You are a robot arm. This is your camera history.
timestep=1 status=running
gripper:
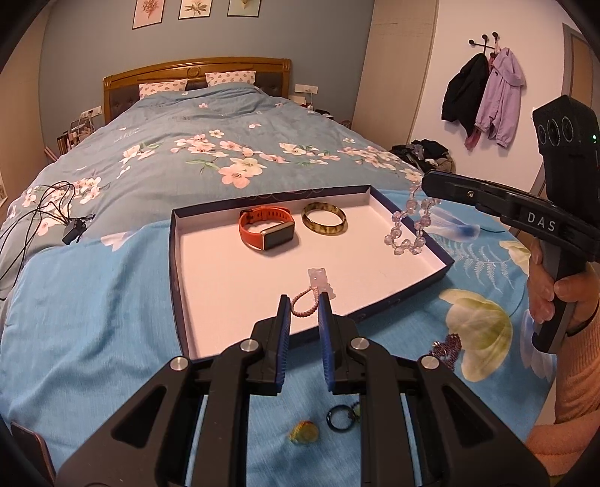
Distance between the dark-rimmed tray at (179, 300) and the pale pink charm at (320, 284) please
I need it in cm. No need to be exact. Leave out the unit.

12

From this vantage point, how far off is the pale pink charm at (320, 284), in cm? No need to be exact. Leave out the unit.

14

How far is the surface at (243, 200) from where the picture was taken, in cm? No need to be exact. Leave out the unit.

28

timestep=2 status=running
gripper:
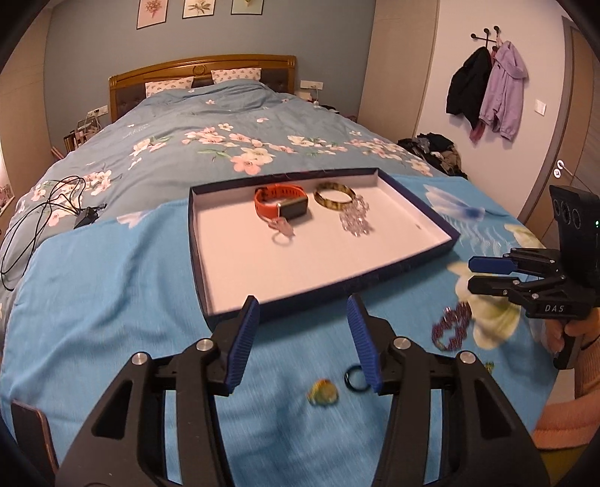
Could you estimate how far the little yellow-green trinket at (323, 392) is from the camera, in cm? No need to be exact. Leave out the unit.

13

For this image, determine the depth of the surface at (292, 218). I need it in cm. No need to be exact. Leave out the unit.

27

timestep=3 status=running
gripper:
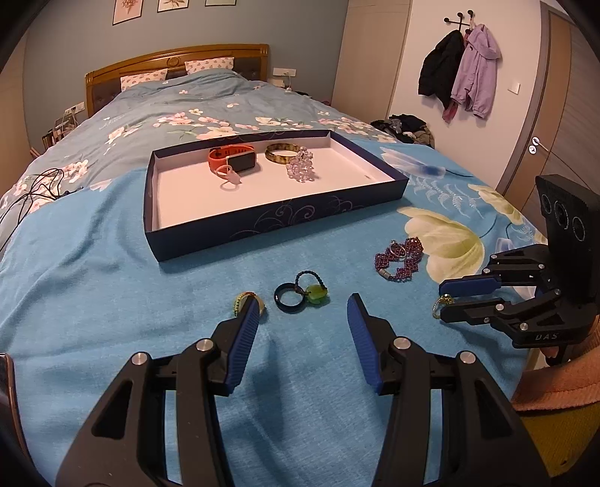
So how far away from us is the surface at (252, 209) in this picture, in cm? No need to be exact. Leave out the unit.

18

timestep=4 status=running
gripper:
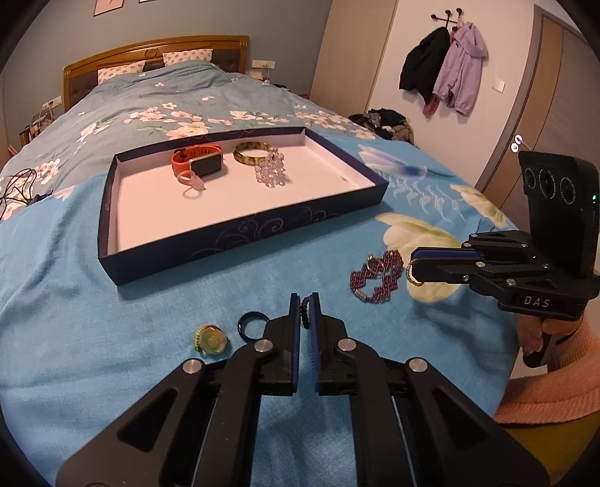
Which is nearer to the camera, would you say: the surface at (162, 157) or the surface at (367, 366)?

surface at (367, 366)

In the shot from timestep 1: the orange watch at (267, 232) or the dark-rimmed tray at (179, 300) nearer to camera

dark-rimmed tray

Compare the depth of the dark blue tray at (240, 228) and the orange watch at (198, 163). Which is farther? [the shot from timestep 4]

orange watch

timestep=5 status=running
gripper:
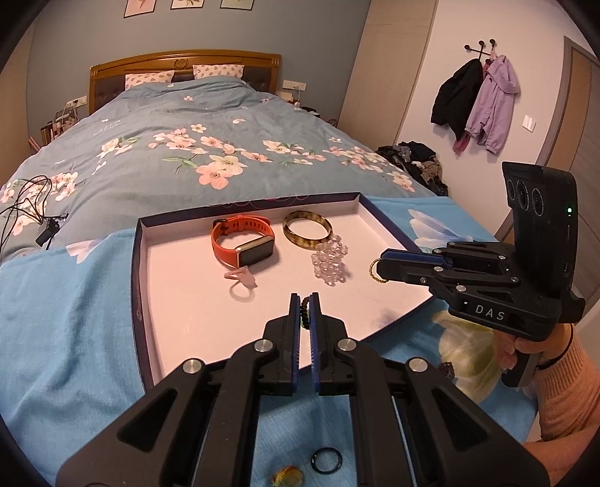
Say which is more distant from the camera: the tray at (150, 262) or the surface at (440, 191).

surface at (440, 191)

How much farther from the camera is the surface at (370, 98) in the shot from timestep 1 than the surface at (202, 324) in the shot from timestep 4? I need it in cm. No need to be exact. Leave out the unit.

194

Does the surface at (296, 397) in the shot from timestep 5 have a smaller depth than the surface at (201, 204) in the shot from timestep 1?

Yes

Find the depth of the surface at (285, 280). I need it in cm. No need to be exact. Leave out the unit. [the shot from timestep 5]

22

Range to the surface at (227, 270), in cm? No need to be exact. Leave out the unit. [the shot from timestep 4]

17

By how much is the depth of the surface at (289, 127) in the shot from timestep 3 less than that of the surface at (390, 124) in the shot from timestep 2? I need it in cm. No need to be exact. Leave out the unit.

124

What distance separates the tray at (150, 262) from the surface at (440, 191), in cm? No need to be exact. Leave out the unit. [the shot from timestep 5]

170

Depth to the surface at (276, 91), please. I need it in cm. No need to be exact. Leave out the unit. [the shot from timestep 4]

113

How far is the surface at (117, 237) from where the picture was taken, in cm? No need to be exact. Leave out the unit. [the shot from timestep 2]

21

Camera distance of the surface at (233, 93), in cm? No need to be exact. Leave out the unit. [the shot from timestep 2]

144

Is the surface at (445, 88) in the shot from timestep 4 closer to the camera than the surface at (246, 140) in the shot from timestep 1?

No

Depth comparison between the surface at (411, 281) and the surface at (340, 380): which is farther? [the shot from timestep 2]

surface at (411, 281)

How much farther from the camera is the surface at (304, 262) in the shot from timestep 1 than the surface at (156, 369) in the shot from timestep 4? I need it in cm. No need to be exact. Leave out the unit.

15

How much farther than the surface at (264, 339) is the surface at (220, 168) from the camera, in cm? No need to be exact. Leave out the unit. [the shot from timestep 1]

41

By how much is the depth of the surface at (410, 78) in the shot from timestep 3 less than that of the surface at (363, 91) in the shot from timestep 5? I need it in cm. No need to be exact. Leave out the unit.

56

